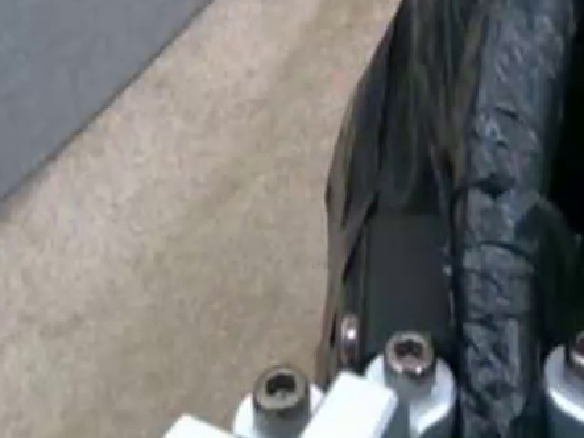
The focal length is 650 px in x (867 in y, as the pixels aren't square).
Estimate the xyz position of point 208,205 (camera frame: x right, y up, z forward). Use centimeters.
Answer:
(-6.4, 0.9, 53.8)

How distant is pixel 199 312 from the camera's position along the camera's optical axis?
0.496 metres

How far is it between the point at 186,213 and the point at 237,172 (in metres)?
0.049

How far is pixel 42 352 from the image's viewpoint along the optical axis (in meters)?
0.486

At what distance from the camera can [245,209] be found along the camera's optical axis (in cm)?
53.5

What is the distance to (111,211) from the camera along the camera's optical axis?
537 mm

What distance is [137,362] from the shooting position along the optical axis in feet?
1.574

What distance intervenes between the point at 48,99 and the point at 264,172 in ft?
0.550

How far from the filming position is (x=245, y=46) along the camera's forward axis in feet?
2.019

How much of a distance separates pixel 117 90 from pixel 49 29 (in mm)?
93

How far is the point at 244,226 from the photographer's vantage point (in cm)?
52.8

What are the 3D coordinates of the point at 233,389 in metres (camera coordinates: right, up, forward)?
(-0.038, -0.090, 0.467)

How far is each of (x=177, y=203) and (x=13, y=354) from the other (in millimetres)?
139

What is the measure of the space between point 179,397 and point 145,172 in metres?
0.156

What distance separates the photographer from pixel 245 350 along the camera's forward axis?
48.0cm

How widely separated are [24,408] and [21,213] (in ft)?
0.409

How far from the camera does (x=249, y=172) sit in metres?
0.551

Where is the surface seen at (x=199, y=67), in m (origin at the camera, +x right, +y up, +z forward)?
(-0.081, 0.103, 0.604)
